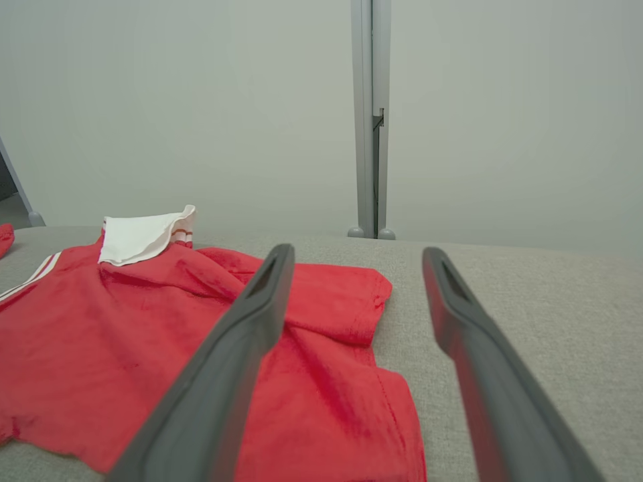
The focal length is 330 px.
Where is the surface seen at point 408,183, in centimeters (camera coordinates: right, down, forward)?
(18.3, -12.3, 66.8)

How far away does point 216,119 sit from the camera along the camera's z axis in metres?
0.731

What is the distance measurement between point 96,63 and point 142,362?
0.778 meters

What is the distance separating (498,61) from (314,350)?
57.3 centimetres

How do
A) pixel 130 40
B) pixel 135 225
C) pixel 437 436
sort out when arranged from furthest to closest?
pixel 130 40 > pixel 135 225 > pixel 437 436

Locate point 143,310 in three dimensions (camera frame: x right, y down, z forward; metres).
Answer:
(-0.163, 0.064, 0.321)

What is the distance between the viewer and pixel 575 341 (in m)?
0.242

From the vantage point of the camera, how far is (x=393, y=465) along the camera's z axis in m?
0.172

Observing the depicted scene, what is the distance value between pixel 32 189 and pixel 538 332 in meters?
1.272

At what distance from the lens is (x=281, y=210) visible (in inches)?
30.90

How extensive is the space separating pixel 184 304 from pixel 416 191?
0.510m

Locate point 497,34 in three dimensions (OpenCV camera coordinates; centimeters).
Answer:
(29.4, -34.9, 50.7)

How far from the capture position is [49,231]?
1.880 feet

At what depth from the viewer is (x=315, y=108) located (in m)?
0.658

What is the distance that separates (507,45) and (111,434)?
0.699 metres

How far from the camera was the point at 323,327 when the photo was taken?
25.6 centimetres

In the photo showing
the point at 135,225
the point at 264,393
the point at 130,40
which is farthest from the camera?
the point at 130,40

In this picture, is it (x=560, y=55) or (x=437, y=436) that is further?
(x=560, y=55)

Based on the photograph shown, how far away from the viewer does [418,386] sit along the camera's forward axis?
0.731 ft

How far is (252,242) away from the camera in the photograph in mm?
470

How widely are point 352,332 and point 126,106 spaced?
80.1cm

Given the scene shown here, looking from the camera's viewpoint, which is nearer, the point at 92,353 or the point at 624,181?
the point at 92,353
